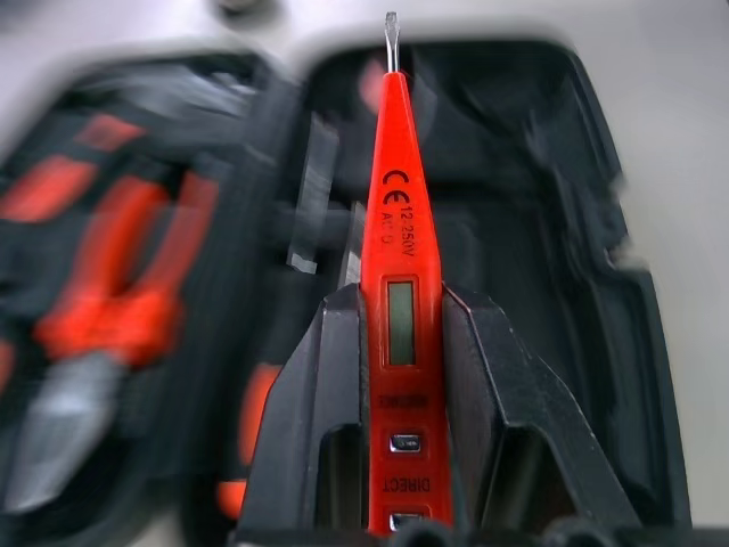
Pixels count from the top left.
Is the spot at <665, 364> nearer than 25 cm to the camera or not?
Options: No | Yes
Yes
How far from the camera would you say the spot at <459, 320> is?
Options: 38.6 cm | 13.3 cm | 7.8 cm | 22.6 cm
7.8 cm
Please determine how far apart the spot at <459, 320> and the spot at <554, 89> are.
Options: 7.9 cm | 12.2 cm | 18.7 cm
18.7 cm
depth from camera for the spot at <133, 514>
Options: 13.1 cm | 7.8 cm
13.1 cm
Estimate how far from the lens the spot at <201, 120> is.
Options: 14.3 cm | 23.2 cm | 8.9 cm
23.2 cm
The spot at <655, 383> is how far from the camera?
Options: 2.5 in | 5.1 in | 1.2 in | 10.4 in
5.1 in
